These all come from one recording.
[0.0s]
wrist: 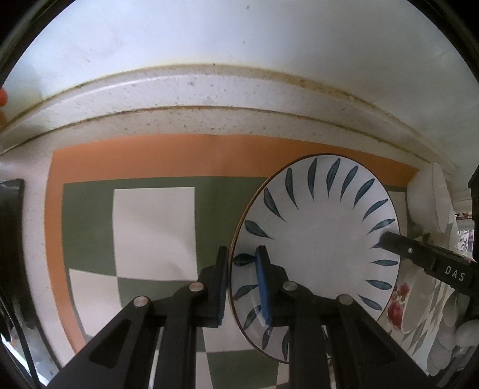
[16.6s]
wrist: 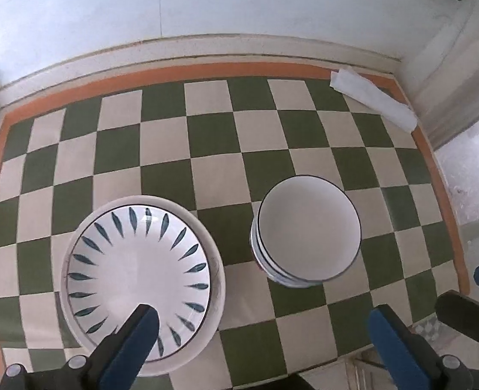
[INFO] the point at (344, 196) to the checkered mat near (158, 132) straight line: 286 millimetres
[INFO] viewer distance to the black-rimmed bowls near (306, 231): 260 millimetres
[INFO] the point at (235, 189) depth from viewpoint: 368 millimetres
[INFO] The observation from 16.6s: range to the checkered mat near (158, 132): 390 millimetres
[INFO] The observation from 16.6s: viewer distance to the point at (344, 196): 270 millimetres
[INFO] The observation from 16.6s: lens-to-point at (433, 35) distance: 405 millimetres
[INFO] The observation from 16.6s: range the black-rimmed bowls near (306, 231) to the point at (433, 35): 586 millimetres
